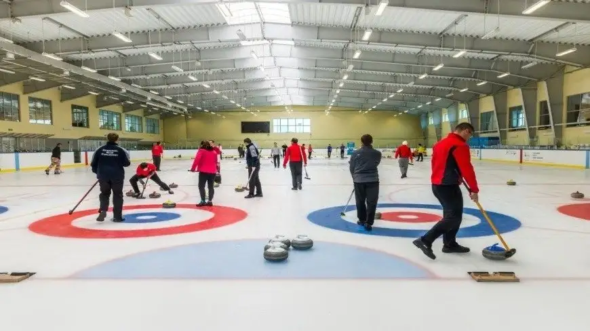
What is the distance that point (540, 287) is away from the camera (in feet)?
11.3

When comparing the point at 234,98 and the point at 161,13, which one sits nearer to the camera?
the point at 161,13

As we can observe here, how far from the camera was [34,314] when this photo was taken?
2.95 m

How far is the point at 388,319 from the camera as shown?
284 centimetres

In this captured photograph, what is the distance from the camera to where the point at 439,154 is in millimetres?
4328

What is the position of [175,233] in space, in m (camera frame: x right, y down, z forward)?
(-1.76, 1.01, 5.69)

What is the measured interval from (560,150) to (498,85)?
12.4 metres

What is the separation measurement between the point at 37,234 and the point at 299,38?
53.6 feet

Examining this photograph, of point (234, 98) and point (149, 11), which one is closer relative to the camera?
point (149, 11)

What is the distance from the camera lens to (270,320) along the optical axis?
9.32ft

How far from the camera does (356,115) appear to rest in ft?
173

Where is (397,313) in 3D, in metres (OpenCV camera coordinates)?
(0.78, 1.13, 2.95)

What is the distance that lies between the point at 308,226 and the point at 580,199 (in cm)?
710

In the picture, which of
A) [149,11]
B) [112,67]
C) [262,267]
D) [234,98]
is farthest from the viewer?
[234,98]

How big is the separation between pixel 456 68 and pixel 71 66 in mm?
24136

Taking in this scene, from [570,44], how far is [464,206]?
64.1 ft

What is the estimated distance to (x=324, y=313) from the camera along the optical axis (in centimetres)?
296

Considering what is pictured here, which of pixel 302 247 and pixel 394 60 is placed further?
pixel 394 60

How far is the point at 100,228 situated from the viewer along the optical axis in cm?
609

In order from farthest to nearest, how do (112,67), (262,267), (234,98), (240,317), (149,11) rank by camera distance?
(234,98)
(112,67)
(149,11)
(262,267)
(240,317)

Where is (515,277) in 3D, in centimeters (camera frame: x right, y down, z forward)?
(206, 105, 360)

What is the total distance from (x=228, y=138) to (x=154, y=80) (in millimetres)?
20941

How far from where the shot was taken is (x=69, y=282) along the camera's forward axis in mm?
3654
